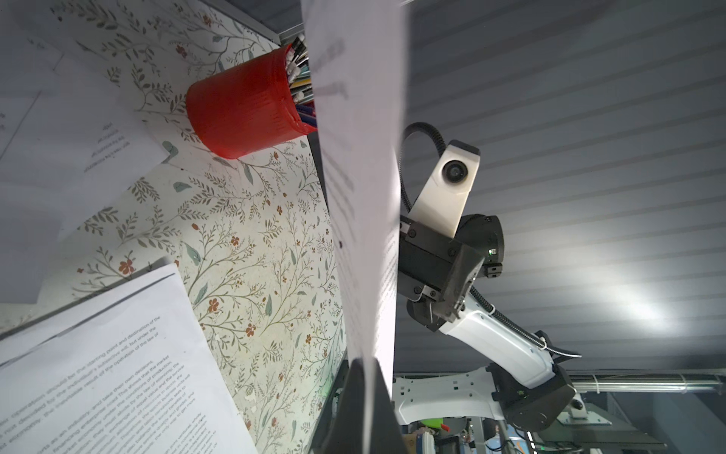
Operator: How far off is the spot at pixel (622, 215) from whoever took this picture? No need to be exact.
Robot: about 602 mm
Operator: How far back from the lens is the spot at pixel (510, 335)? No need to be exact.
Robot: about 379 mm
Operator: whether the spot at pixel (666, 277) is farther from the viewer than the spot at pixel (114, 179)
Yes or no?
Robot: yes
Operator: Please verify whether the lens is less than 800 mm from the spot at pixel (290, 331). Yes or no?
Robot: yes
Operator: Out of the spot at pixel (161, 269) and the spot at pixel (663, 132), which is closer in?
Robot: the spot at pixel (161, 269)
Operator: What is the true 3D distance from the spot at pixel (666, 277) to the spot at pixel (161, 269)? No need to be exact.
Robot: about 1020 mm
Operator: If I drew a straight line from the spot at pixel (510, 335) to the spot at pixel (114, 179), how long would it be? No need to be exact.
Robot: about 518 mm
